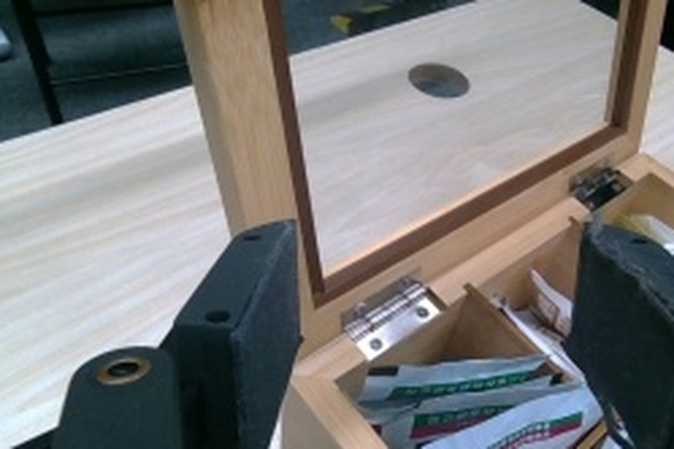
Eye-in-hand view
Jaw opening for the hinge at pixel column 399, row 309? Answer in cm. Reply in plain English. The span of the hinge at pixel column 399, row 309 from edge to edge is 1.9 cm.
depth from camera for the lid at pixel column 407, row 136
Answer in cm. Reply in plain English. From the lens, the lid at pixel column 407, row 136 is about 20.5 cm away.
